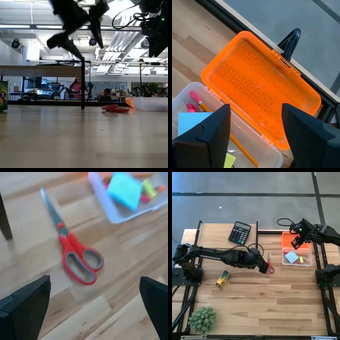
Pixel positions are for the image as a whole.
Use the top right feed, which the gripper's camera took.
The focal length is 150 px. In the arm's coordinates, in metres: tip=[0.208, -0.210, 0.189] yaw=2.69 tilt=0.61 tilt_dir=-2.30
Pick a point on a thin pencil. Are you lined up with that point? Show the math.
Thin pencil: at (242, 148)
Going straight down, the gripper lands at: (230, 116)
Offset right in the picture ≈ 0.024 m
Offset up in the picture ≈ -0.062 m
Picture right, in the arm's axes = (cos(yaw), sin(yaw)) = (cos(2.69), sin(2.69)) = (-0.900, 0.436)
Picture up, in the arm's axes = (-sin(yaw), cos(yaw)) = (-0.436, -0.900)
Move = offset right · picture right + offset up · picture up = 0.024 · (-0.900, 0.436) + (-0.062) · (-0.436, -0.900) = (0.005, 0.066) m
New position = tip + move = (0.208, -0.210) + (0.005, 0.066) = (0.213, -0.144) m
Distance to move = √(0.005² + 0.066²) = 0.066 m
Lined up (within 0.02 m)? 0.066 ≥ 0.02, so no
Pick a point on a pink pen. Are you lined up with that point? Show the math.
Pink pen: at (191, 108)
Going straight down, the gripper lands at: (230, 116)
Offset right in the picture ≈ -0.075 m
Offset up in the picture ≈ 0.014 m
Picture right, in the arm's axes = (cos(yaw), sin(yaw)) = (cos(2.69), sin(2.69)) = (-0.900, 0.436)
Picture up, in the arm's axes = (-sin(yaw), cos(yaw)) = (-0.436, -0.900)
Move = offset right · picture right + offset up · picture up = -0.075 · (-0.900, 0.436) + 0.014 · (-0.436, -0.900) = (0.061, -0.045) m
New position = tip + move = (0.208, -0.210) + (0.061, -0.045) = (0.269, -0.255) m
Distance to move = √(0.061² + (-0.045)²) = 0.076 m
Lined up (within 0.02 m)? 0.076 ≥ 0.02, so no
